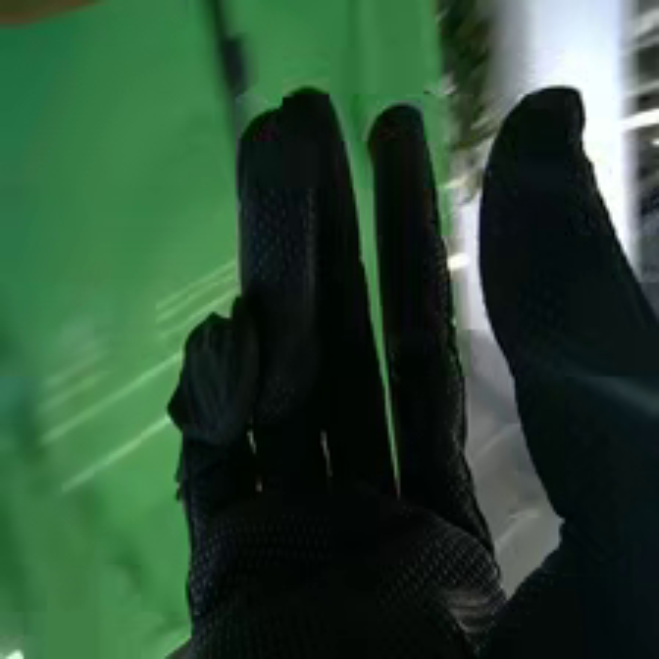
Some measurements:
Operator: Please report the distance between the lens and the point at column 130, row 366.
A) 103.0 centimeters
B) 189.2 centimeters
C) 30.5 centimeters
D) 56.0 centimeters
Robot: A) 103.0 centimeters
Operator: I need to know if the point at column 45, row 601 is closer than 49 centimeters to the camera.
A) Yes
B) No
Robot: B) No
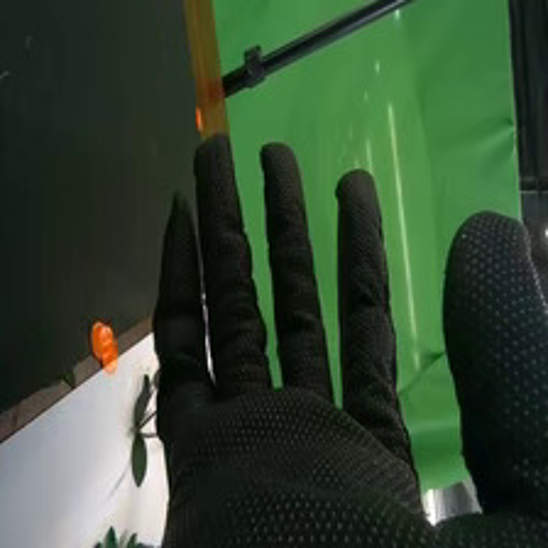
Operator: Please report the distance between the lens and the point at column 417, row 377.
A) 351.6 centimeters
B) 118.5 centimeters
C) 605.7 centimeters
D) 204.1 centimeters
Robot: B) 118.5 centimeters
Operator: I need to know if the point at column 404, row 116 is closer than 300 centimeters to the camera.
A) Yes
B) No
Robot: A) Yes
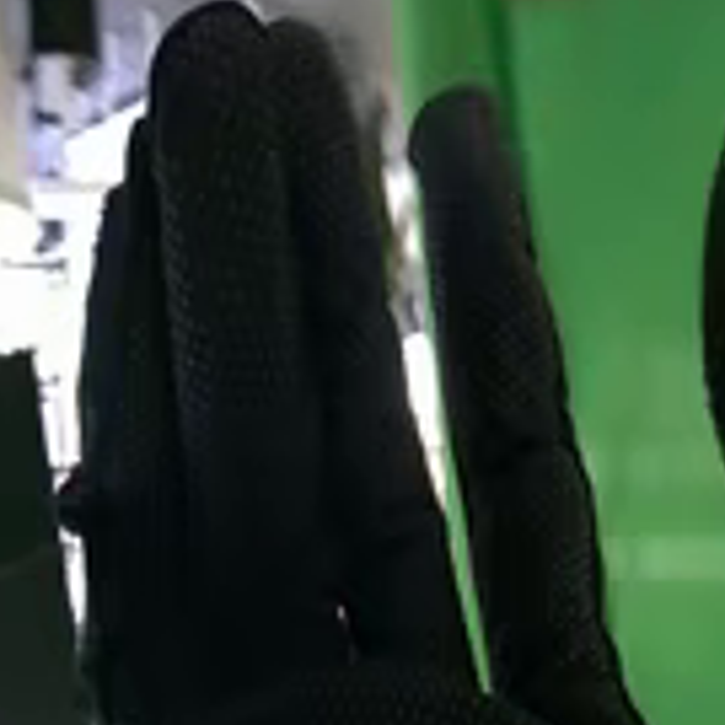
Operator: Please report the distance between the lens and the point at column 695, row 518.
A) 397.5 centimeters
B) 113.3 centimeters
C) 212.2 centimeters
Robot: B) 113.3 centimeters
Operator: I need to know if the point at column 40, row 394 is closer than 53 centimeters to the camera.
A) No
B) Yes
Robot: A) No
